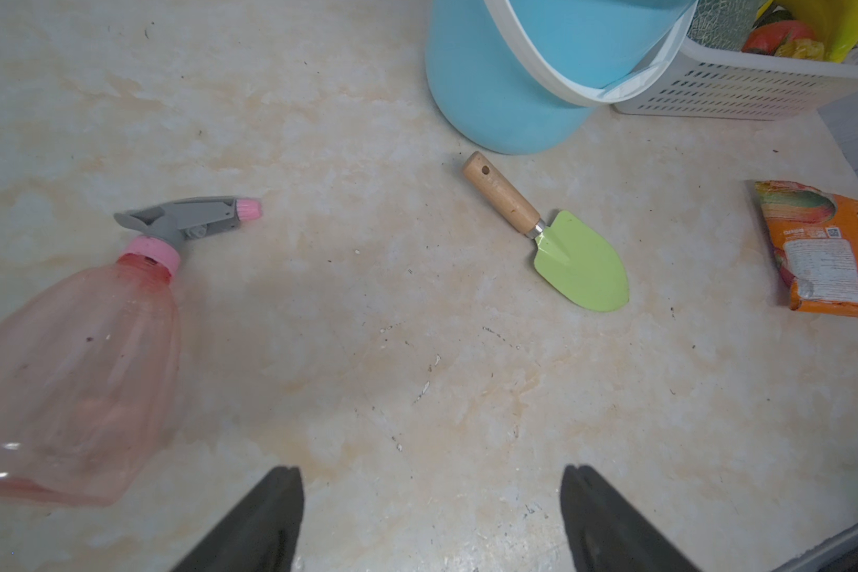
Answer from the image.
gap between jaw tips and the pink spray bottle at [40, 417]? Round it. The distance from the fingertips to the pink spray bottle at [40, 417] is 0.17 m.
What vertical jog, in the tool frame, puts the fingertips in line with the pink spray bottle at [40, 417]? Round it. The up/down move of the end effector in its own frame that lines it up with the pink spray bottle at [40, 417] is 0.03 m down.
